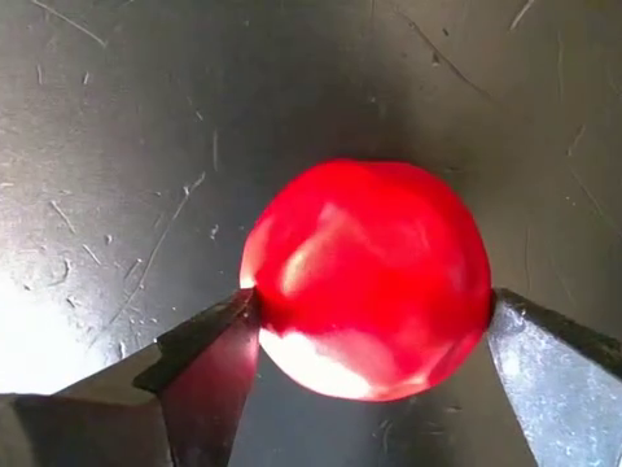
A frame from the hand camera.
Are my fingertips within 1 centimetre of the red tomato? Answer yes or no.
no
